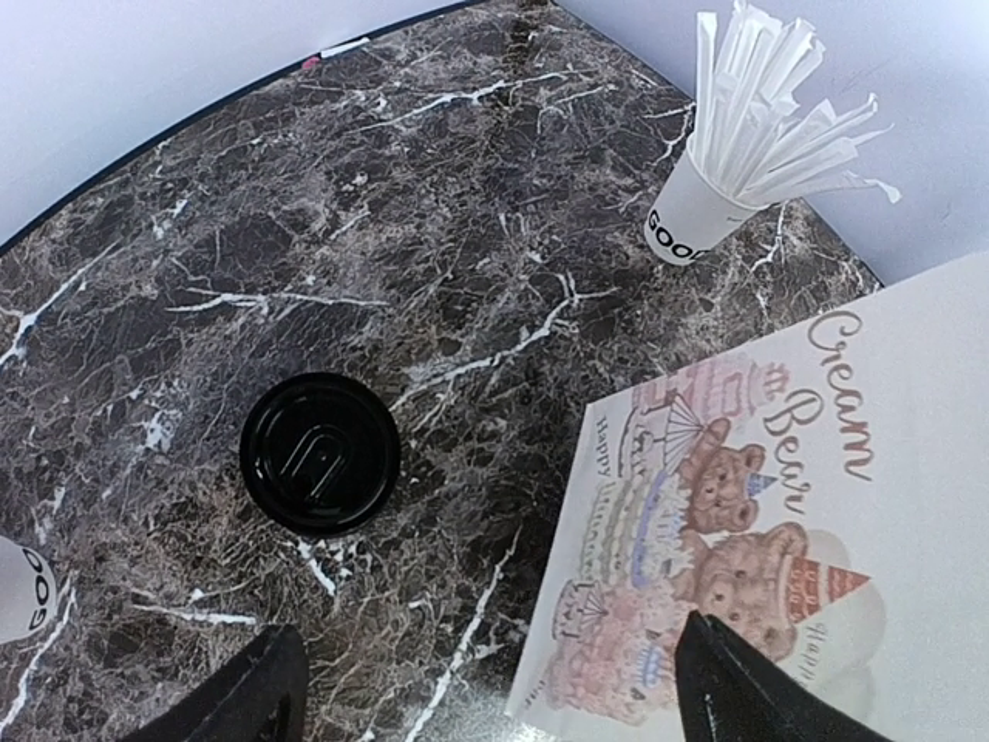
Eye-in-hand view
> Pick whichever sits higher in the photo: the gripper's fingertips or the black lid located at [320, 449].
The black lid located at [320, 449].
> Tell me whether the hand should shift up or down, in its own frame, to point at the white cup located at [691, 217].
Up.
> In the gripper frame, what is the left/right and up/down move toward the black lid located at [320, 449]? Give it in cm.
Left 9.5 cm, down 7.1 cm.
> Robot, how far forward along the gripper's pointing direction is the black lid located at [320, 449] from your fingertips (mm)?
185 mm.
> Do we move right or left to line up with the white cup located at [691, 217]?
Right.
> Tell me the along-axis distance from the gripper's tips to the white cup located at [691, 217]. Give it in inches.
14.3 in.
